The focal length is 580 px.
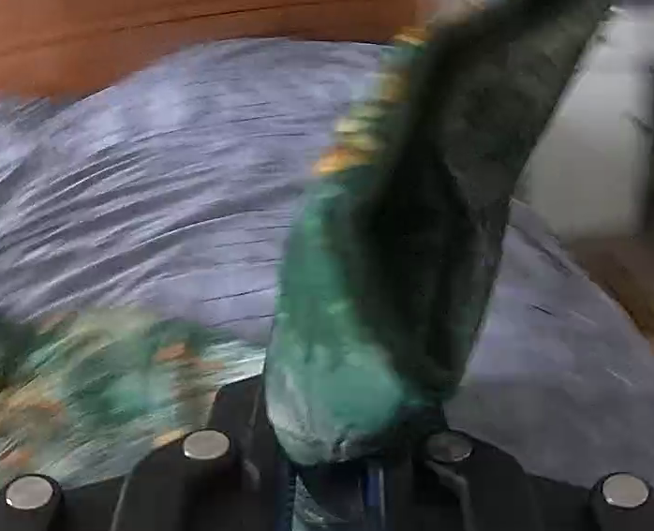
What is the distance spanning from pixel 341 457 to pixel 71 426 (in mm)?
426

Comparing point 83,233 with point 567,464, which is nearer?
point 567,464

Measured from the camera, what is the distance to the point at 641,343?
507mm

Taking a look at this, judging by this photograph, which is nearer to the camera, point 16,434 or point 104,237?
point 16,434

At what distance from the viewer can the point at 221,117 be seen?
139.9cm

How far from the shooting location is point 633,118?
61.49 inches

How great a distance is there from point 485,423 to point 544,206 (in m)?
1.40

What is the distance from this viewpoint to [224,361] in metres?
0.49

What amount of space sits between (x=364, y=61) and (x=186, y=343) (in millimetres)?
1188

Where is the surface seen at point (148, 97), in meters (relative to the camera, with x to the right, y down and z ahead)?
(-0.496, -0.453, 1.487)

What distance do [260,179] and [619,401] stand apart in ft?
2.61

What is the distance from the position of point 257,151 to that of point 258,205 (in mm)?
339

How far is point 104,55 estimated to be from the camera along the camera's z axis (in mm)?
1711

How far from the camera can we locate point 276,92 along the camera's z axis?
1.43 meters

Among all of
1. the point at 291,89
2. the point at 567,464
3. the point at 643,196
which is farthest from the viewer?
the point at 643,196

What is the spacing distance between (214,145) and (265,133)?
0.422 ft

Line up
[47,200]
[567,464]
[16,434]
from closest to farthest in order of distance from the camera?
1. [567,464]
2. [16,434]
3. [47,200]

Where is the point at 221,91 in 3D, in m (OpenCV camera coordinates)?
(-0.279, -0.453, 1.443)

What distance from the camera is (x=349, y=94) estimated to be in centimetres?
139.1

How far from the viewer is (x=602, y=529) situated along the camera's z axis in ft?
0.20

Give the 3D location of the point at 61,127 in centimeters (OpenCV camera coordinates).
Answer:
(-78.1, -38.2, 152.2)

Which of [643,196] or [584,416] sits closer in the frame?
[584,416]

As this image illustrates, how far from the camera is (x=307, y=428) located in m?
0.08
